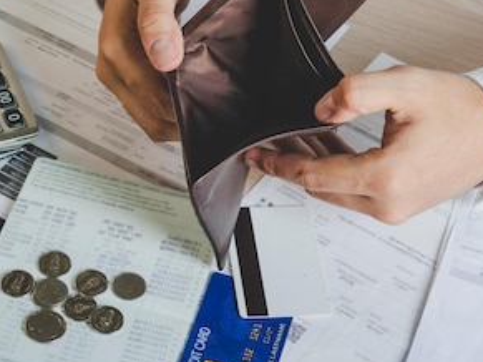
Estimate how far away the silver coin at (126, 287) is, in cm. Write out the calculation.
Opposite edges: (111, 286), (146, 286)
True size ≈ 2.4 cm
Size in pixels = 146 - 111 = 35 px
Focal length ≈ 990 px
Distance from the camera = focal length · true size / size in pixels = 990 · 2.4 / 35 = 67.9 cm
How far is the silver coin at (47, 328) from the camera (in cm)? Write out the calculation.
Opposite edges: (23, 326), (66, 326)
True size ≈ 2.9 cm
Size in pixels = 66 - 23 = 43 px
Distance from the camera = focal length · true size / size in pixels = 990 · 2.9 / 43 = 66.8 cm
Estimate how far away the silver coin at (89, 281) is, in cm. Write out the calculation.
Opposite edges: (74, 282), (108, 282)
True size ≈ 2.4 cm
Size in pixels = 108 - 74 = 34 px
Distance from the camera = focal length · true size / size in pixels = 990 · 2.4 / 34 = 69.9 cm
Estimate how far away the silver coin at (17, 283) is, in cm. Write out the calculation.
Opposite edges: (0, 283), (34, 283)
True size ≈ 2.3 cm
Size in pixels = 34 - 0 = 34 px
Distance from the camera = focal length · true size / size in pixels = 990 · 2.3 / 34 = 67.0 cm
